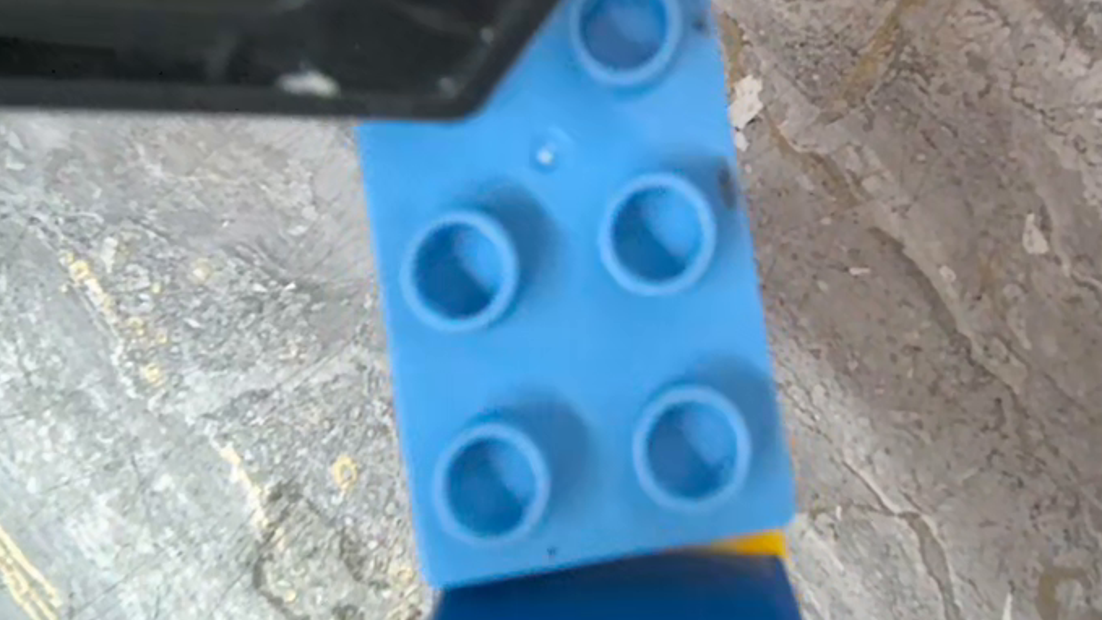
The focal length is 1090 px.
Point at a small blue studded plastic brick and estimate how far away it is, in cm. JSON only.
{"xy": [560, 228], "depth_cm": 9.2}
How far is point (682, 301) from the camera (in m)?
0.091
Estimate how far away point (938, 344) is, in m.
0.206
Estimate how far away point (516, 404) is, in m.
0.093
